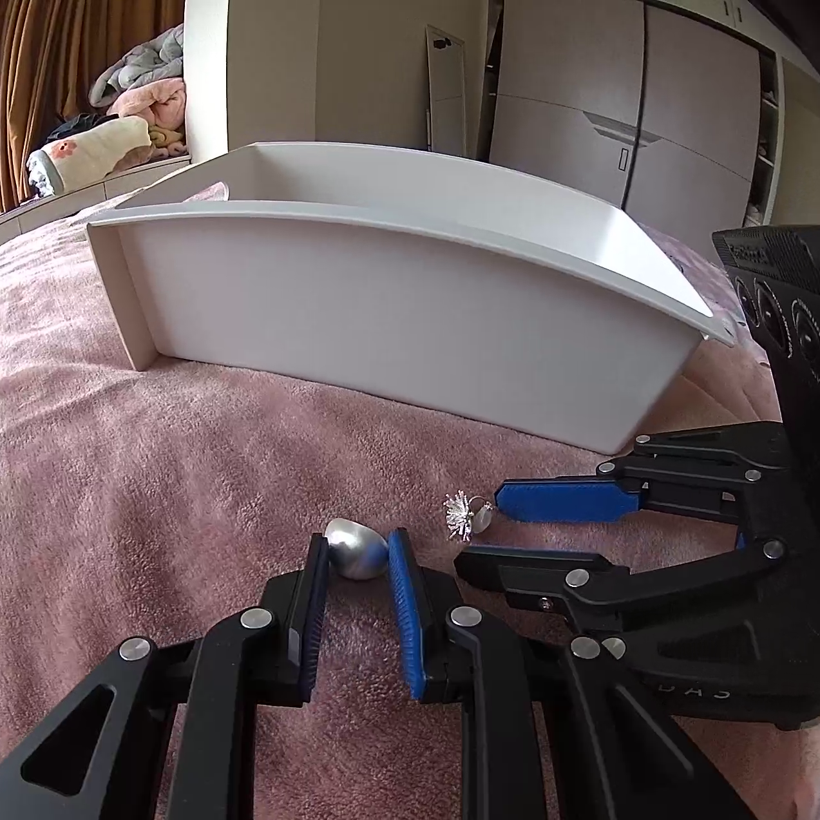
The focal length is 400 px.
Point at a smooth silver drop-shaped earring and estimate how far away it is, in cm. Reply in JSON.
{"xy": [356, 548], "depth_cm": 12.0}
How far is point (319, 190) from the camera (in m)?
0.26
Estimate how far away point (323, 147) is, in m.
0.23
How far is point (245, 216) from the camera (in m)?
0.12
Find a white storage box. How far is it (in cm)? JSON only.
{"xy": [400, 335], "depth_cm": 16.4}
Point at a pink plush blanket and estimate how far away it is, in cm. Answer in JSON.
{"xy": [26, 484], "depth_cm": 13.0}
